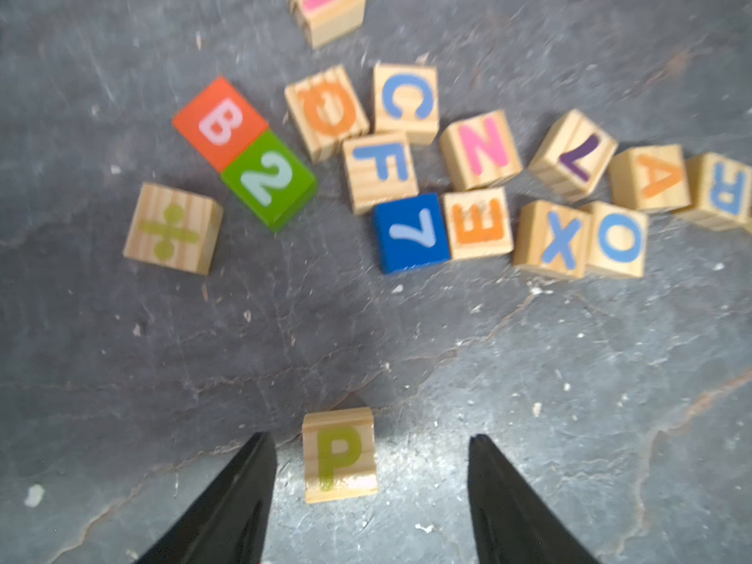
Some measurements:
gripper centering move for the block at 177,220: 7.9 cm left / 4.8 cm up.
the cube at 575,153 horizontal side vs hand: Right.
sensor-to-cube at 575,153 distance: 15.5 cm.
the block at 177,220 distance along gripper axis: 6.4 cm.
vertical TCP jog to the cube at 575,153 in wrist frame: 6.8 cm up.
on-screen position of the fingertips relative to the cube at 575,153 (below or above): Below.
